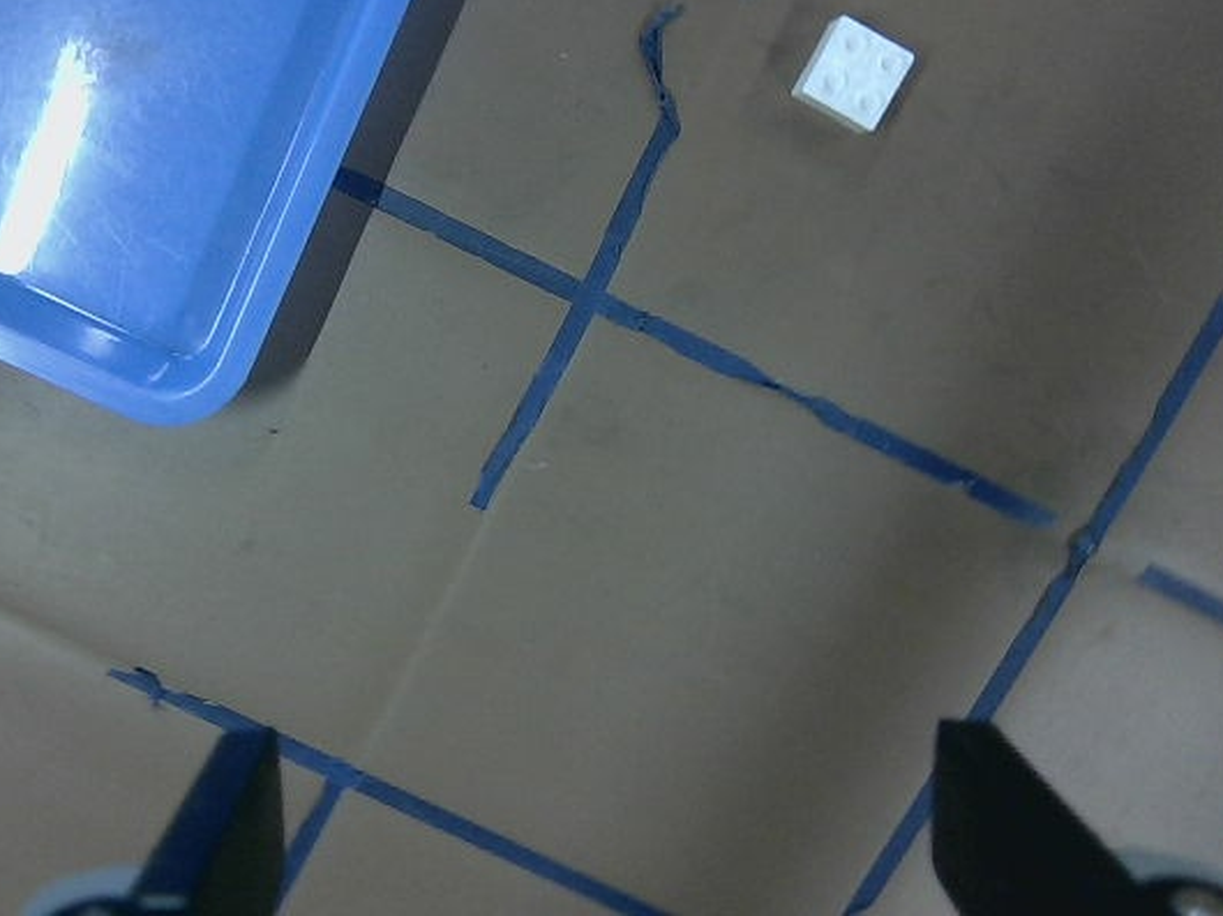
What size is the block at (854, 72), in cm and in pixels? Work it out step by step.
Physical span ~ 3.5 cm
Opposite edges: (831, 114), (877, 32)
Span in pixels = sqrt((877 - 831)**2 + (114 - 32)**2) = 94 px
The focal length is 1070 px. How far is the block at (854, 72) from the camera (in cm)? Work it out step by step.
Distance from the camera = focal length * physical span / span in pixels = 1070 * 3.5 / 94 = 39.8 cm
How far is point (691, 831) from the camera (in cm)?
48.1
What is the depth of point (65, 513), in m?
0.462
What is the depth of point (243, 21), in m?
0.424
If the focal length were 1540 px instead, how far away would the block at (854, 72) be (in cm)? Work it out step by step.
Distance from the camera = focal length * physical span / span in pixels = 1540 * 3.5 / 94 = 57.3 cm
